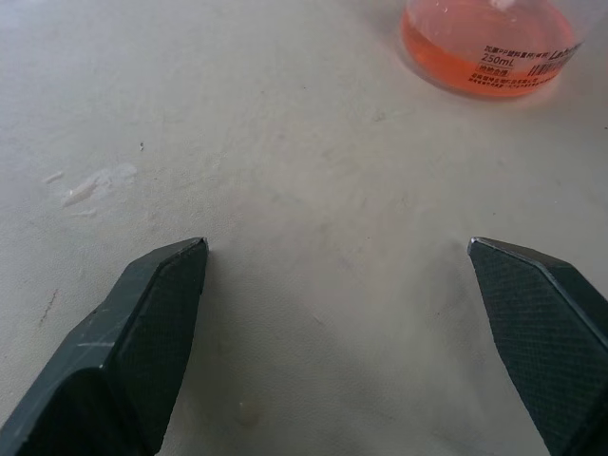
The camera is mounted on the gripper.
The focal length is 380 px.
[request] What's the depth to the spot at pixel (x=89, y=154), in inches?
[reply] approximately 4.6 inches
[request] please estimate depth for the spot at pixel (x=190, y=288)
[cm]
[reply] approximately 8.1 centimetres
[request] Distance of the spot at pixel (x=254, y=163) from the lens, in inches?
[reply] approximately 4.7 inches
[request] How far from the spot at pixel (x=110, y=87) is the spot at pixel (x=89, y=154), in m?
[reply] approximately 0.030 metres
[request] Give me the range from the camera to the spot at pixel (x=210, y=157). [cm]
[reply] approximately 11.9 centimetres
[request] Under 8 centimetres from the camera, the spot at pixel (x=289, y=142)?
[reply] no
